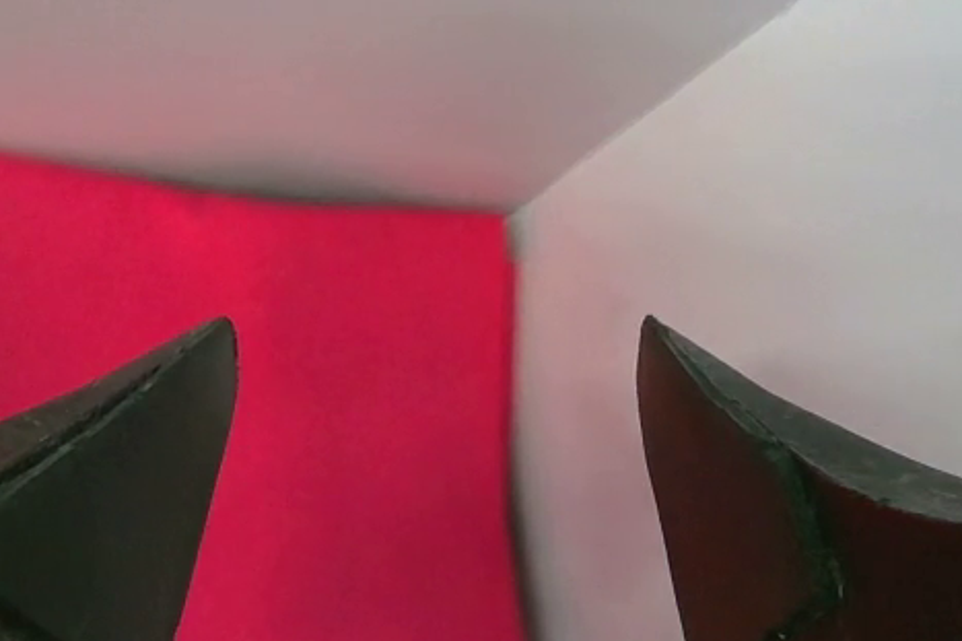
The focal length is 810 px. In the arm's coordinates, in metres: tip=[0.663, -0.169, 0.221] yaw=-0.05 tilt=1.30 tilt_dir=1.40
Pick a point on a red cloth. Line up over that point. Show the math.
Red cloth: at (351, 617)
Spot straight below the gripper: (264, 454)
Offset right in the image: about 0.037 m
Offset up in the image: about -0.053 m
Image right, in the arm's axes = (cos(yaw), sin(yaw)) = (cos(-0.05), sin(-0.05)) = (0.999, -0.050)
Image up, in the arm's axes = (-sin(yaw), cos(yaw)) = (0.050, 0.999)
Move = offset right * image right + offset up * image up = 0.037 * (0.999, -0.050) + (-0.053) * (0.050, 0.999) = (0.034, -0.055) m
Target = tip + move = (0.663, -0.169) + (0.034, -0.055) = (0.697, -0.224) m
Distance to move = sqrt(0.034^2 + (-0.055)^2) = 0.065 m
Lined up before the move (within 0.02 m)? 0.065 >= 0.02, so no
